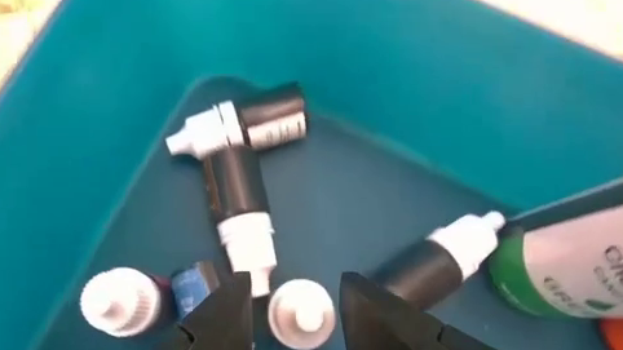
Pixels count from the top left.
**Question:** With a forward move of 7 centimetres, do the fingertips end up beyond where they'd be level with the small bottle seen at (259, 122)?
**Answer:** yes

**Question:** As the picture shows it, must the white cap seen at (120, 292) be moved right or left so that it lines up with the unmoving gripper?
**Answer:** right

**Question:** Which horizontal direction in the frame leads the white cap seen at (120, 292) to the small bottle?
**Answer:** right

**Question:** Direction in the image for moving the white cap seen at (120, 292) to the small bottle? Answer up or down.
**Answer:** up

